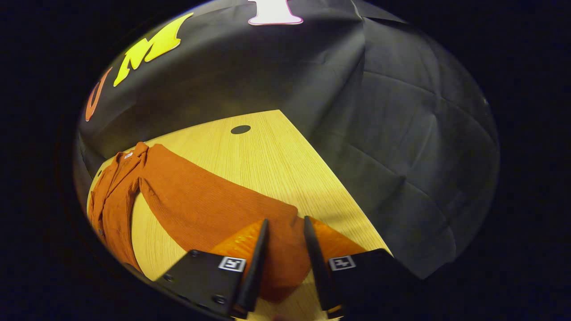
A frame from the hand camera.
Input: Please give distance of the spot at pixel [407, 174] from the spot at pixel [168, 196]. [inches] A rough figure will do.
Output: 26
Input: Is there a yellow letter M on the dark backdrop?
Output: Yes, a yellow M is attached to the dark material near the top left.
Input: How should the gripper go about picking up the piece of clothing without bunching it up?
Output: Pinch the fabric gently by an edge and lift it slowly so that it hangs freely.
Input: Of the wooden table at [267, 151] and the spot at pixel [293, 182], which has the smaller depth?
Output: spot at pixel [293, 182]
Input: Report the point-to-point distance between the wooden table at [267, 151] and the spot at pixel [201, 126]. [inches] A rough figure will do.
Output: 12
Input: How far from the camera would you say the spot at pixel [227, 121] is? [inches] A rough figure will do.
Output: 16
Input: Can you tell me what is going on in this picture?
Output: A two-fingered gripper reaches over a rust-orange garment spread on a light wooden table, with dark sheeting and colourful letters behind it.
